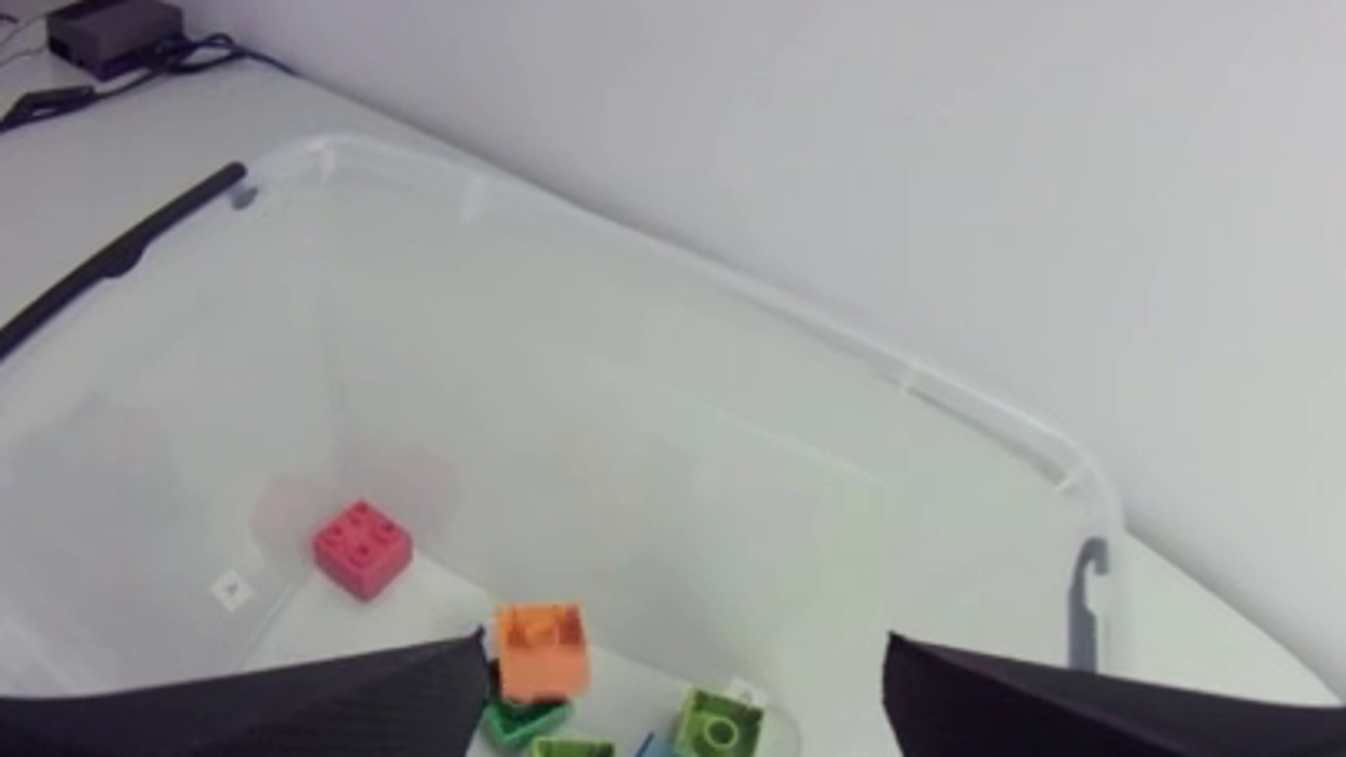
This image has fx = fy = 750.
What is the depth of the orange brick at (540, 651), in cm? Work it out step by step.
Actual size ≈ 3.6 cm
Edges: (540, 606), (540, 702)
Size in the image = 702 − 606 = 96 px
Distance from the camera = focal length × actual size / size in the image = 750 × 3.6 / 96 = 28.1 cm
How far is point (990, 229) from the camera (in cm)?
41.4
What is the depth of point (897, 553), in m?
0.240
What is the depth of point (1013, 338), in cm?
44.7
